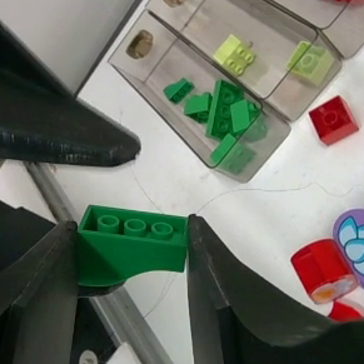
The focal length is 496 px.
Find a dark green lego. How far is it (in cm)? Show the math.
Location: (133, 243)
Endpoints: (132, 211), (132, 277)
Size in the image = 277 - 211 = 66 px
Actual size ~ 2.0 cm
Distance = focal length * actual size / size in the image = 496 * 2.0 / 66 = 15.0 cm
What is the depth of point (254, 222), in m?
0.484
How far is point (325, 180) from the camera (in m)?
0.448
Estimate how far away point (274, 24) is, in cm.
53.5
